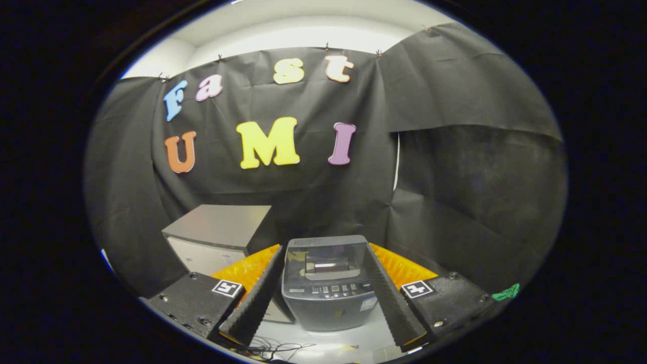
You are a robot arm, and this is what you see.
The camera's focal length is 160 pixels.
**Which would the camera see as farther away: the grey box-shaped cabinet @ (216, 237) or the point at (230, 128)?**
the point at (230, 128)

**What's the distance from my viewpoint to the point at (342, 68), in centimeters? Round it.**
~65 cm

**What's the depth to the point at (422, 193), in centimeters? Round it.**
~70 cm

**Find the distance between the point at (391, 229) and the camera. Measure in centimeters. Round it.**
~90 cm

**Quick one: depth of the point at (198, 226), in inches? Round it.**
~12 in

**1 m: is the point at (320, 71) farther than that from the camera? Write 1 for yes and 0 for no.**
0

